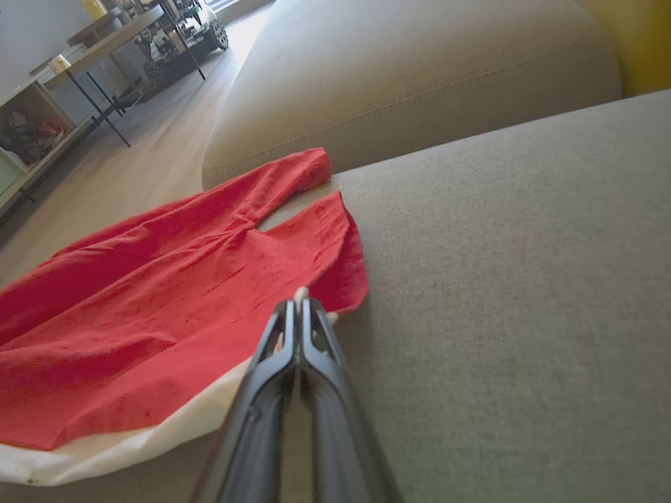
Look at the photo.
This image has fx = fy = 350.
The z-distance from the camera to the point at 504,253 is 18.7 cm.
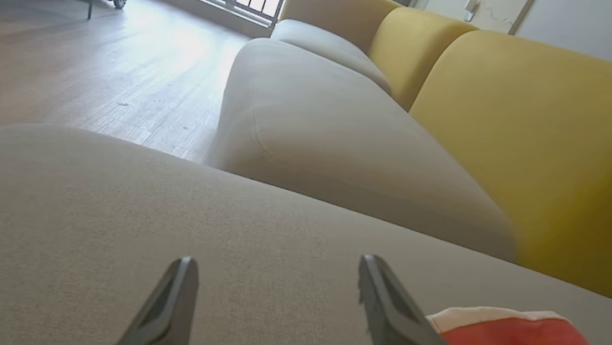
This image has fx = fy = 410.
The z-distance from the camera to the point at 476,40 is 136.8 cm.
